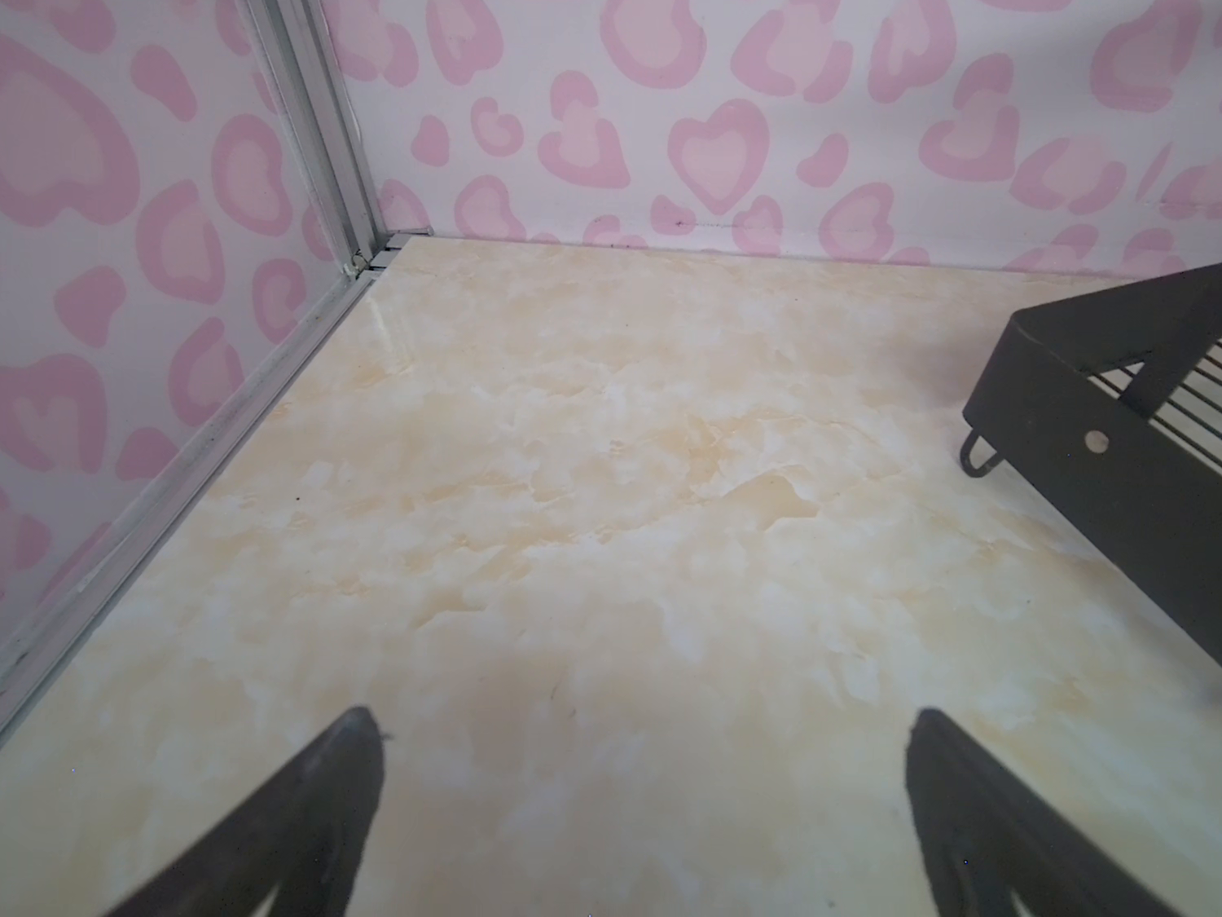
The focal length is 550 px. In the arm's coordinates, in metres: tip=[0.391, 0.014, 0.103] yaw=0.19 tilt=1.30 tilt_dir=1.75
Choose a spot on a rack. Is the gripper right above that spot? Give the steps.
Rack: at (1197, 498)
Where the gripper would land: (631, 871)
Offset right in the image ≈ 0.186 m
Offset up in the image ≈ 0.081 m
Image right, in the arm's axes = (cos(yaw), sin(yaw)) = (cos(0.19), sin(0.19)) = (0.982, 0.189)
Image up, in the arm's axes = (-sin(yaw), cos(yaw)) = (-0.189, 0.982)
Move = offset right × image right + offset up × image up = 0.186 × (0.982, 0.189) + 0.081 × (-0.189, 0.982) = (0.167, 0.115) m
Goal = tip + move = (0.391, 0.014) + (0.167, 0.115) = (0.558, 0.129) m
Length of the move = √(0.167² + 0.115²) = 0.203 m
Lined up (within 0.02 m)? 0.203 ≥ 0.02, so no
